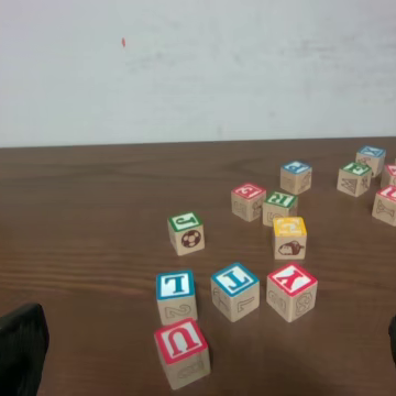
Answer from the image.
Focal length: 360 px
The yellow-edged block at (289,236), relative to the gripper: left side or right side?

right

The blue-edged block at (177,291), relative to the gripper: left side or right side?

left

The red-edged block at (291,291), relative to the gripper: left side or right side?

right

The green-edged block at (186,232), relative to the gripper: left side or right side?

left

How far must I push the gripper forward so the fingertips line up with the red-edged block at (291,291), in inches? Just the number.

5.9

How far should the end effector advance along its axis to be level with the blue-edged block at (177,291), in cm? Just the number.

15.3

